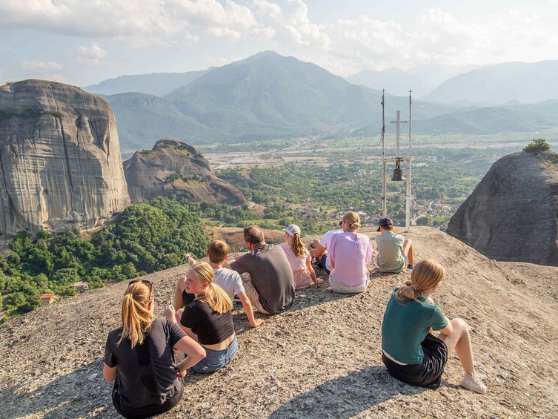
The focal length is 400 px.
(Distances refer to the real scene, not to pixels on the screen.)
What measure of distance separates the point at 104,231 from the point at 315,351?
99.6 ft

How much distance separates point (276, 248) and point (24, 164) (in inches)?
1167

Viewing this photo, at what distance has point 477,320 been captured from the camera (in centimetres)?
696

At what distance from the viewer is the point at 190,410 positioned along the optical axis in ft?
14.1

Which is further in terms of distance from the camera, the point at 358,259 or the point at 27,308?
the point at 27,308

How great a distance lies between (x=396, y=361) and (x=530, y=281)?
980 centimetres

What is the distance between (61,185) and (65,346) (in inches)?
1113

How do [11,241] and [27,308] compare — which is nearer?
[27,308]

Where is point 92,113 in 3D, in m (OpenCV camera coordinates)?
(-15.35, -7.85, 32.96)

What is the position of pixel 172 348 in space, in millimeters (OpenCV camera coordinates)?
(-1050, 1365, 3941)

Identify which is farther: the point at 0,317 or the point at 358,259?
the point at 0,317

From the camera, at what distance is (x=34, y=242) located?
96.4 feet

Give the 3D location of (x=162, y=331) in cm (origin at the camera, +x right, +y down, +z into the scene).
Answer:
(-111, 117, 384)

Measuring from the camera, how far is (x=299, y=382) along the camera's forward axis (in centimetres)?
467

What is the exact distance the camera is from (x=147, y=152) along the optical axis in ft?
202

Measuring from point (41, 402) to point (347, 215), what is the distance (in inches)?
196

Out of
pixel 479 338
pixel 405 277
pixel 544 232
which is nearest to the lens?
pixel 479 338

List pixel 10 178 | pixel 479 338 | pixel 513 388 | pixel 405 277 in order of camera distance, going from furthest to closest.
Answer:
pixel 10 178, pixel 405 277, pixel 479 338, pixel 513 388

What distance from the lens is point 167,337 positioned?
389cm

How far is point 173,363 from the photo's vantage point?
4.01 metres

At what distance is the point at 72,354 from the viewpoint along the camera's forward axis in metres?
6.18

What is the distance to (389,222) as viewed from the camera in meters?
7.42

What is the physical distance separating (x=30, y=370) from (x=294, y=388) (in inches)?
163
